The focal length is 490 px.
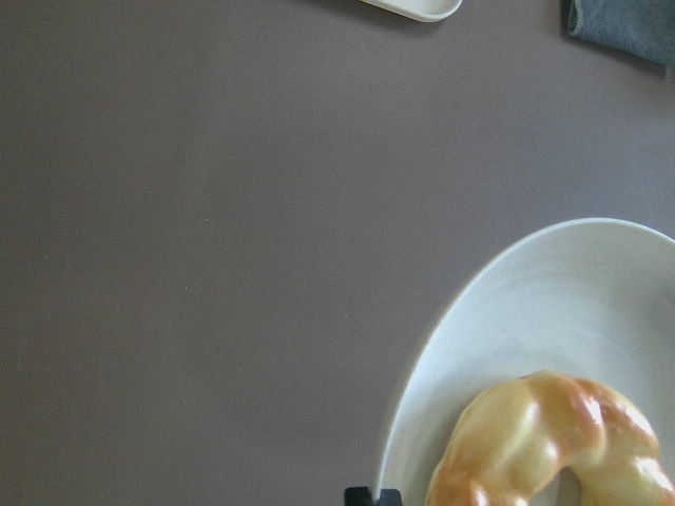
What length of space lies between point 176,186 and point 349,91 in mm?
137

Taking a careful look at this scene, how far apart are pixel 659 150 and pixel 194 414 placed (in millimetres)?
447

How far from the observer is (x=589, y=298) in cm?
20.4

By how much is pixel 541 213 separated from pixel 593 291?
0.669 ft

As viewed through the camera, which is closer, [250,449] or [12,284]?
[12,284]

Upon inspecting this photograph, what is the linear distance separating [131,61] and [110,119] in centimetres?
3.9

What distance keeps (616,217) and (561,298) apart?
272 millimetres

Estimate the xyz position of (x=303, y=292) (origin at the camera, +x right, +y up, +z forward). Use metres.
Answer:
(-0.023, -0.024, 0.326)

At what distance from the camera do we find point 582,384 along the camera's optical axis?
182mm

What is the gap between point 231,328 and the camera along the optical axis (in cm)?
30.9

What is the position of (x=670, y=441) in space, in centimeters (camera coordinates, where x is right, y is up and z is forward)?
(14.9, -8.3, 21.8)

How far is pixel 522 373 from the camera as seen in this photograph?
0.623 ft

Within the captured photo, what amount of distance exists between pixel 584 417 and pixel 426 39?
299 mm

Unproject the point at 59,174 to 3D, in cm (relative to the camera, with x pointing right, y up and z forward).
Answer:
(-16.1, 4.7, 28.4)

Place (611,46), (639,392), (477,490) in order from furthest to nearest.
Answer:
(611,46), (639,392), (477,490)

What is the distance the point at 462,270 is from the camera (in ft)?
1.200

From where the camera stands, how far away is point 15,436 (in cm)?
26.7

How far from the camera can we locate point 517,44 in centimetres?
39.8

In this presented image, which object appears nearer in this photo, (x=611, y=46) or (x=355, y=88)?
(x=355, y=88)

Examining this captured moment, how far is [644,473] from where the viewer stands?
181 millimetres

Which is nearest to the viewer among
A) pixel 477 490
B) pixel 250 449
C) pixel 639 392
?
pixel 477 490

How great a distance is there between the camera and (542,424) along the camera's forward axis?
0.164 meters

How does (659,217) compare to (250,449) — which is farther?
(659,217)
